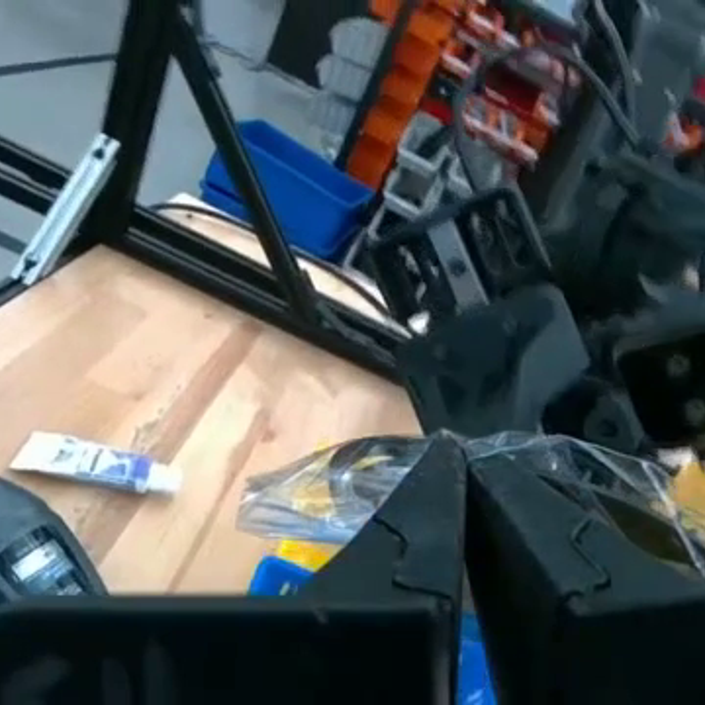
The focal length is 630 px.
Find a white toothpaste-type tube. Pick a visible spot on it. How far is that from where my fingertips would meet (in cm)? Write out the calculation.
Where the fingertips would meet: pixel (456, 464), depth: about 10.9 cm
White toothpaste-type tube: pixel (63, 457), depth: about 40.6 cm
Ahead = object depth - fingertip depth = 40.6 - 10.9 = 29.7 cm
Right of the fingertips: about -22.5 cm
Down from the fingertips: about 4.6 cm
Total distance = sqrt(ahead^2 + right^2 + down^2) = sqrt(29.7^2 + (-22.5)^2 + 4.6^2) = 37.5 cm
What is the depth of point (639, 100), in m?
0.367
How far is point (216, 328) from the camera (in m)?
0.603
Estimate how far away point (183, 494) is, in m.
0.437
